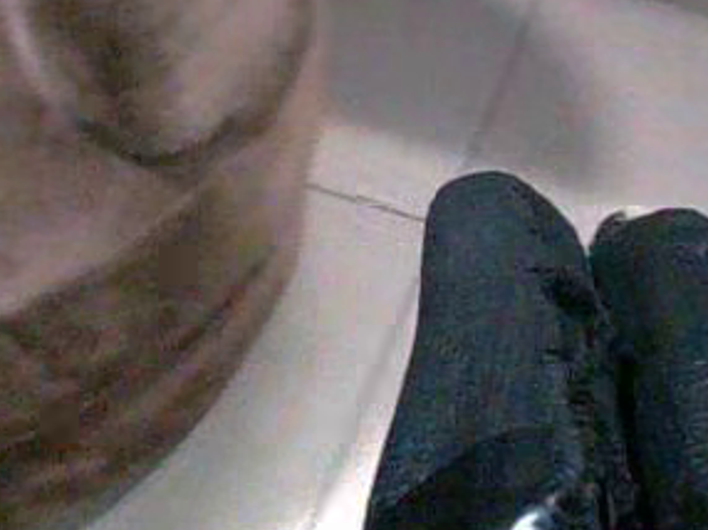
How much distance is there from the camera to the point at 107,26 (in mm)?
566

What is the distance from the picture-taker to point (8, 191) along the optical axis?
0.627m

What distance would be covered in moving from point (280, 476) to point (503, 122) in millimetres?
524

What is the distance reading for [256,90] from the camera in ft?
2.382

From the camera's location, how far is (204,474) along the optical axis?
0.923m

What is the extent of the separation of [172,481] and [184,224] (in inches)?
12.56

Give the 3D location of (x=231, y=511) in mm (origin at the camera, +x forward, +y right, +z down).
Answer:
(903, -99, 205)

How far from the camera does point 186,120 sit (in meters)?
0.647

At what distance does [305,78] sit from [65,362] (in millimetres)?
276

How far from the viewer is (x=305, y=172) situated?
0.853m

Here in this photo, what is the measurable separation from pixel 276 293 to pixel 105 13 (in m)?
0.414

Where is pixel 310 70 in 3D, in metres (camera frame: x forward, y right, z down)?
(0.811, -0.034, -0.156)

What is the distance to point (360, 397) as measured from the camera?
3.184 ft

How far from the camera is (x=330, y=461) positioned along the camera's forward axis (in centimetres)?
92.9

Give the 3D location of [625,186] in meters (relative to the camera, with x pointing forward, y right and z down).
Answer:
(1.154, 0.317, -0.090)

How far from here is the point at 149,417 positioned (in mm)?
823
